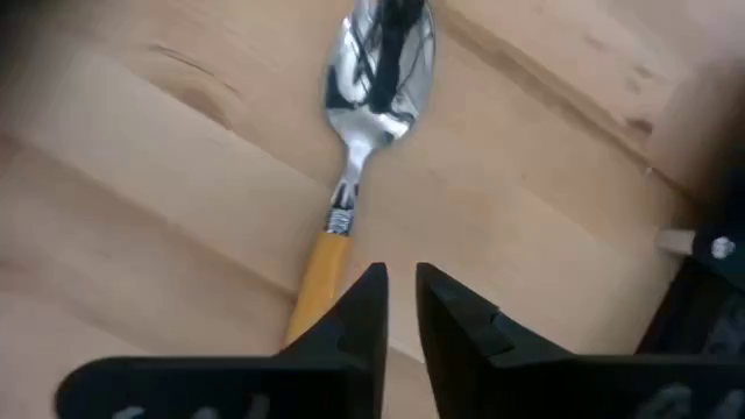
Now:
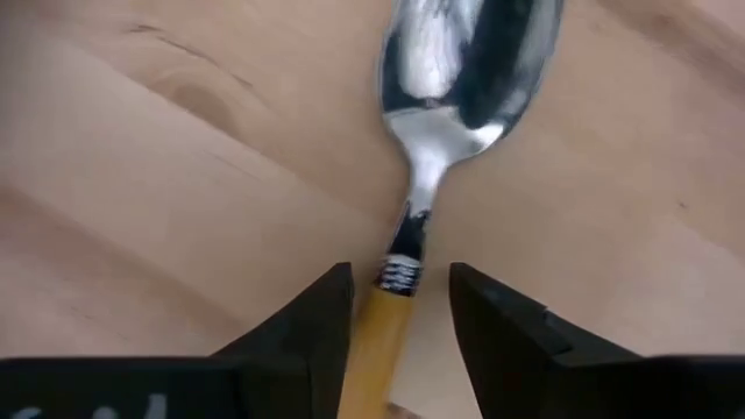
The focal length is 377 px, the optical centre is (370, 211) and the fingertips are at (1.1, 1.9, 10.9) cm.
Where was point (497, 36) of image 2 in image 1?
[397, 63]
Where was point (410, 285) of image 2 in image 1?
[347, 229]
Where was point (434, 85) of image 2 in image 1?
[360, 94]
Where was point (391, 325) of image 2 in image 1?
[335, 256]
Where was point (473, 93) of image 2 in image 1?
[387, 101]
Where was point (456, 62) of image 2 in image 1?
[373, 78]
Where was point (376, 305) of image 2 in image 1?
[324, 243]
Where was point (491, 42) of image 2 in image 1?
[396, 69]
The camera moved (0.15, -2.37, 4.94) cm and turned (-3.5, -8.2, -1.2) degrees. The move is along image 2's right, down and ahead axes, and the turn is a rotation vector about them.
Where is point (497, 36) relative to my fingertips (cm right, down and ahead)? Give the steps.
Same point in image 1: (397, 63)
Lens distortion: small
Corrected for the turn = (397, 63) rotated by (3.5, 8.2, 1.2) degrees = (457, 33)
Parallax in x = 457 - 497 = -40 px
Pixels from centre = 457 - 370 = 87 px
Depth = (focal length * move right - pixels from centre * move ahead) / parallax = (377 * 0.15 - 87 * 4.94) / (-40) = (56.55 - 429.78) / (-40) = -373.23 / (-40) = 9.3 cm
Right of the camera = (x - centre x) * depth / focal length = (497 - 370) * 9.3 / 377 = 3.1 cm
Down from the camera = (y - centre y) * depth / focal length = (36 - 211) * 9.3 / 377 = -4.3 cm
From the fingertips = (right, down, depth) - fingertips = (3.1, -4.3, 9.3) - (1.1, 1.9, 10.9) = (2.0, -6.2, -1.6) cm
If I closed now, would that point be between the fingertips? no
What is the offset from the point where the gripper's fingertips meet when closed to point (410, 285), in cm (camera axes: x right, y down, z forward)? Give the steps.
Same point in image 1: (347, 229)
Lens distortion: small
Corrected for the turn = (347, 229) rotated by (3.5, 8.2, 1.2) degrees = (401, 206)
Parallax in y = 206 - 285 = -79 px
Pixels from centre = 206 - 211 = -5 px
Depth = (focal length * move down - pixels from centre * move ahead) / parallax = (377 * (-2.37) - (-5) * 4.94) / (-79) = (-893.49 - (-24.7)) / (-79) = -868.79 / (-79) = 11.0 cm
Right of the camera = (x - centre x) * depth / focal length = (410 - 370) * 11.0 / 377 = 1.2 cm
Down from the camera = (y - centre y) * depth / focal length = (285 - 211) * 11.0 / 377 = 2.2 cm
From the fingertips = (right, down, depth) - fingertips = (1.2, 2.2, 11.0) - (1.1, 1.9, 10.9) = (0.1, 0.3, 0.1) cm
If I closed now, would that point be between the fingertips? yes
